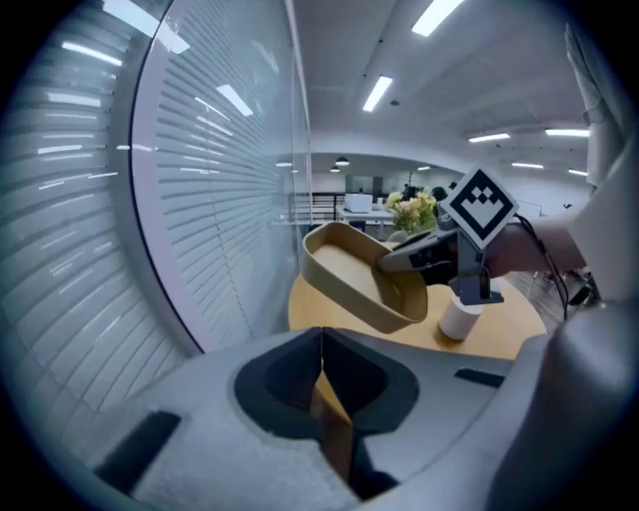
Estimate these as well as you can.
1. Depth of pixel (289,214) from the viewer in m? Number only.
1.08
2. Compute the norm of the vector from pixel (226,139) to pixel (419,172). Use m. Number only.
6.85
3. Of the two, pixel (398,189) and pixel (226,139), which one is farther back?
pixel (398,189)
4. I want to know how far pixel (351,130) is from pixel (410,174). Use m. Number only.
2.91
